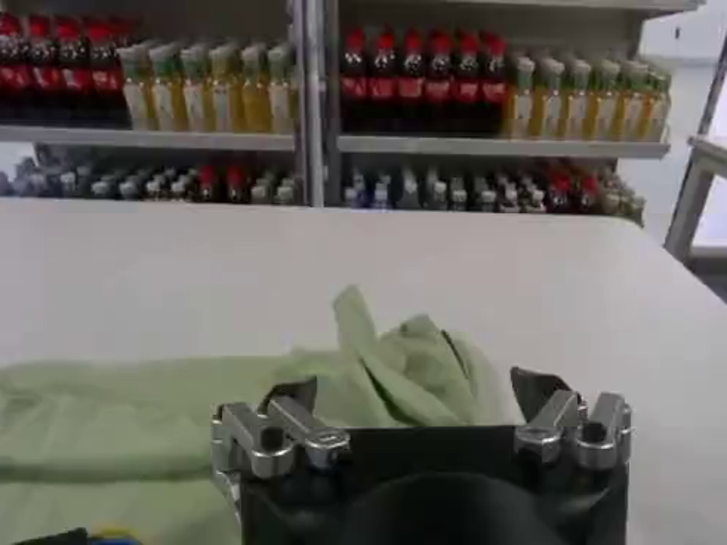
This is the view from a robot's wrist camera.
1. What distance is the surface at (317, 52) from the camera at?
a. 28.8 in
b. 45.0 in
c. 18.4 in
b
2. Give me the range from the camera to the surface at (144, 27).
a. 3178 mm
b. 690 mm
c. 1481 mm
c
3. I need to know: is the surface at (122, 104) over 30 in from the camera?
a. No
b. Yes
b
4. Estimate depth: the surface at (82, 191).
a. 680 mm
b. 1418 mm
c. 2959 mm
b
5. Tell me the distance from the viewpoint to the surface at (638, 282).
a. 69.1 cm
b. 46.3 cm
b
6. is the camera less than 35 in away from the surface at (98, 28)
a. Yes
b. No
b
